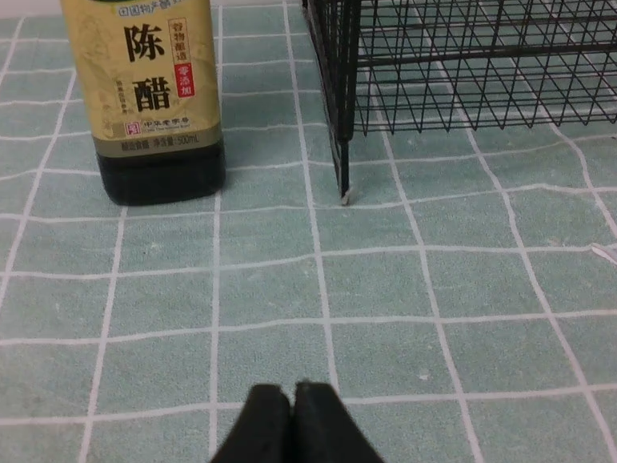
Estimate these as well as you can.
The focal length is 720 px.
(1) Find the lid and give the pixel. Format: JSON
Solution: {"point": null}
(2) Please give distance of pixel x=57, y=425 from pixel x=234, y=38. Give it in cm. A rough figure will do. Format: JSON
Solution: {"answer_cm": 33}
(3) Quick sanity check: pixel x=454, y=199 more than 20 cm out from the camera? Format: JSON
Solution: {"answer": true}
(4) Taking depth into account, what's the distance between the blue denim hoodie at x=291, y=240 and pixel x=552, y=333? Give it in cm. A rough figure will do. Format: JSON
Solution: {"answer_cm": null}
